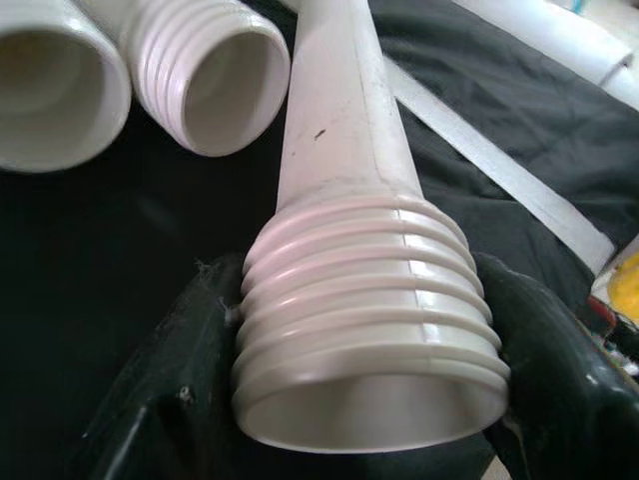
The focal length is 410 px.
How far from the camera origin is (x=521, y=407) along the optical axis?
0.063 metres

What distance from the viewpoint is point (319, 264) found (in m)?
0.062

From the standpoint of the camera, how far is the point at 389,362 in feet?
0.173

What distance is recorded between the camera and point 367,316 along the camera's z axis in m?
0.056

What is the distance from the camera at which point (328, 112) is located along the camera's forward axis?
0.098 m

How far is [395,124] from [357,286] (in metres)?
0.056

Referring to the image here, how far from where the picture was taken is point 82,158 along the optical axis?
0.361 ft

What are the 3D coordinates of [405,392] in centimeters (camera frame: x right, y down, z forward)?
(1.8, 3.2, 8.2)

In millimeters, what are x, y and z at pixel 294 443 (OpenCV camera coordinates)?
(-5, 40, 76)

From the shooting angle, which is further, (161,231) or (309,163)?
(161,231)

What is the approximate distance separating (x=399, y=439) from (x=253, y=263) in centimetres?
4.4

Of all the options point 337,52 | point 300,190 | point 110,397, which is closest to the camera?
point 110,397

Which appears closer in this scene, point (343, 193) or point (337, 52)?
point (343, 193)

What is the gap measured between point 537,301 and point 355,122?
53mm

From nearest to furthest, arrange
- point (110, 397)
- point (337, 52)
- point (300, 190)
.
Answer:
point (110, 397), point (300, 190), point (337, 52)

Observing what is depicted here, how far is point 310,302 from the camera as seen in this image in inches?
2.37

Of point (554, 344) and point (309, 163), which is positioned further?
point (309, 163)

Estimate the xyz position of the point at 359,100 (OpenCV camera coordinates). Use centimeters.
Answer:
(1.0, -3.3, 10.0)

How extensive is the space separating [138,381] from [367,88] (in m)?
0.086

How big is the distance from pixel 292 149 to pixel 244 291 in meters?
0.039

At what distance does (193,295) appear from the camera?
0.072 m

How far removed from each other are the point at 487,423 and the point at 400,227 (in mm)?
38

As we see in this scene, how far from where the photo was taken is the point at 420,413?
0.078 metres
